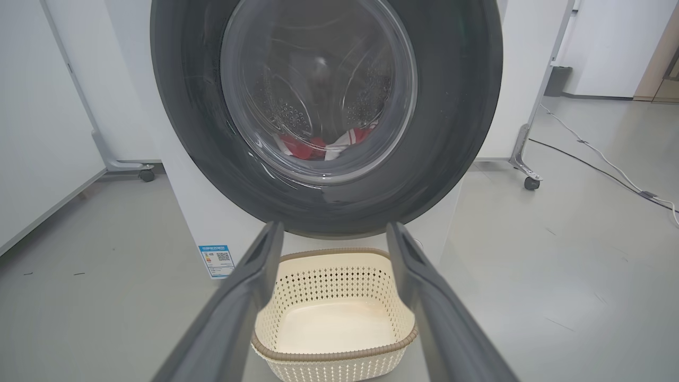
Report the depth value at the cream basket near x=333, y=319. 0.574 metres
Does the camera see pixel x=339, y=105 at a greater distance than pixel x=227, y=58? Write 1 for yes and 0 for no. 1
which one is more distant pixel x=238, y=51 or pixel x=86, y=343 pixel x=86, y=343
